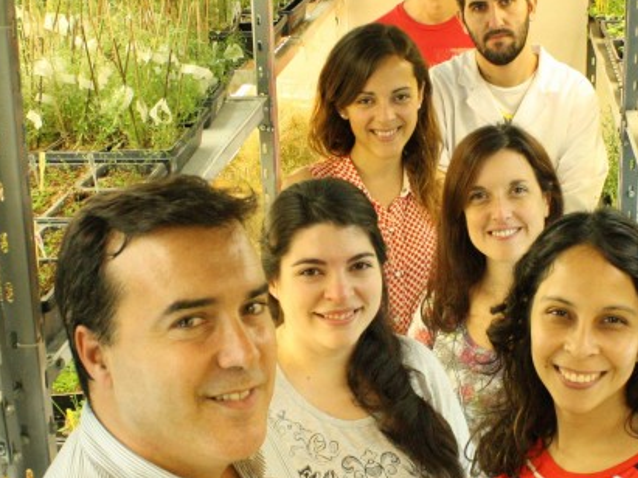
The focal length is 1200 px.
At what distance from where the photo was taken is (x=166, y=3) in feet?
12.5

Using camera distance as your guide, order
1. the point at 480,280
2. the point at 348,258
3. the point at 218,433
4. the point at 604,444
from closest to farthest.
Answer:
the point at 218,433 < the point at 604,444 < the point at 348,258 < the point at 480,280

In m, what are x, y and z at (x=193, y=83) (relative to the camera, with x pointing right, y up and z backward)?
(-0.34, 0.42, -3.34)

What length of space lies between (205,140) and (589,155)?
1.13 m

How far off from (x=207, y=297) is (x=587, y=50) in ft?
16.5

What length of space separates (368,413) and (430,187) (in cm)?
118

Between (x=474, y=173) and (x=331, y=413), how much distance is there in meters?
0.82

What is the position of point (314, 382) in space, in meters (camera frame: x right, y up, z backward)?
(-0.01, -0.26, -2.19)

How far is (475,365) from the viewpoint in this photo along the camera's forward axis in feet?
8.62

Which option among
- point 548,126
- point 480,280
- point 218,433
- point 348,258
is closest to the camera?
point 218,433

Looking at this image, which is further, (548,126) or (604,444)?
(548,126)

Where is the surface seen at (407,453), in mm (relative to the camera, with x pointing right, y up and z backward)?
(158, -384, -2124)

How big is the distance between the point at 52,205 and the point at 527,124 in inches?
59.9

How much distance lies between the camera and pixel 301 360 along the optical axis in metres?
2.22

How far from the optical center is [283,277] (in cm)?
226

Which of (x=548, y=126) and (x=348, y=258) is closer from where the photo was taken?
(x=348, y=258)

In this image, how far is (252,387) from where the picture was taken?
1.43 metres

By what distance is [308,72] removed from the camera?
573 cm

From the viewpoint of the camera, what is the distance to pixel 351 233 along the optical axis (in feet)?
7.37

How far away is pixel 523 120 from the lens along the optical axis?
11.7ft

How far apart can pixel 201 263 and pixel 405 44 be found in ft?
5.95

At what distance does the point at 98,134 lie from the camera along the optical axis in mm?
3039

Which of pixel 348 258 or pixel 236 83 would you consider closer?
pixel 348 258
